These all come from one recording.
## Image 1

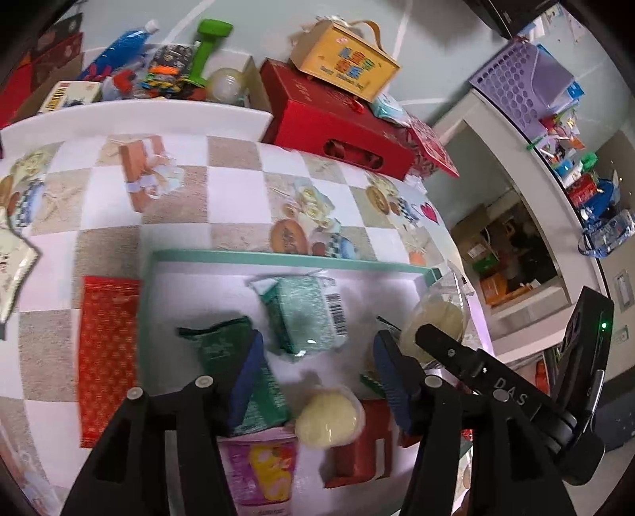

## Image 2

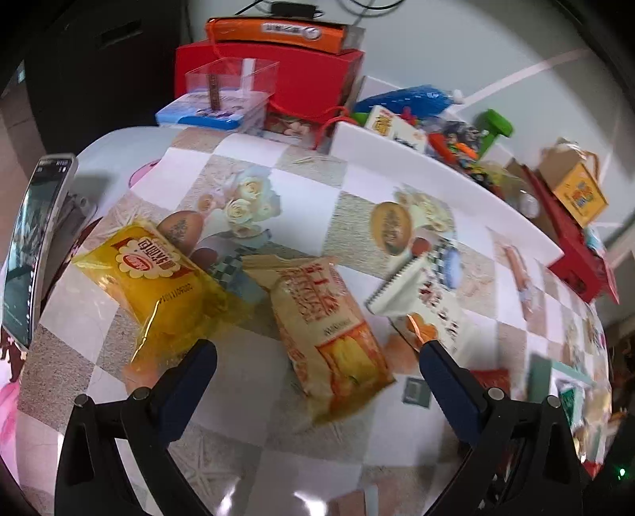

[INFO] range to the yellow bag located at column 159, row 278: 0.102 metres.
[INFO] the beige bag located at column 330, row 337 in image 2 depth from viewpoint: 0.115 metres.
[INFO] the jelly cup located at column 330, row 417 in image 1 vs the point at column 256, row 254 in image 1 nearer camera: The jelly cup located at column 330, row 417 in image 1.
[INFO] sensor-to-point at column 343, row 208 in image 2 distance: 0.197 metres.
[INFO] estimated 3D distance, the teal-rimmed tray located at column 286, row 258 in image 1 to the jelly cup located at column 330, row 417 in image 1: 0.120 metres.
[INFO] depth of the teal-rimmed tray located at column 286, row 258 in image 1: 0.190 metres.
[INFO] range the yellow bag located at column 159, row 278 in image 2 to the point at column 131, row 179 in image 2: 0.168 metres.
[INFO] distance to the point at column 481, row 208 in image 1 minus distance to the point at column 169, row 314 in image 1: 1.247 metres.
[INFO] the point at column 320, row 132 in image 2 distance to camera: 0.245 metres.
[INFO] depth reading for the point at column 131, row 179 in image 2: 0.181 metres.
